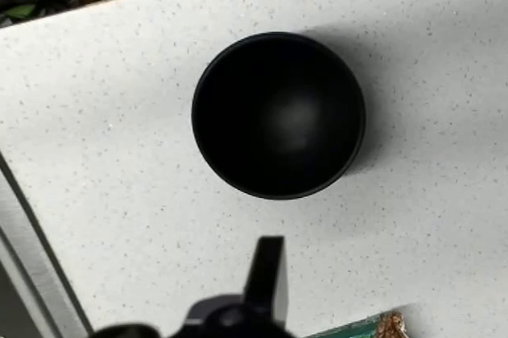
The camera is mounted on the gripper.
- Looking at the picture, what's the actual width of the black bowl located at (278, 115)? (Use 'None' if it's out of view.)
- 12.1 centimeters.
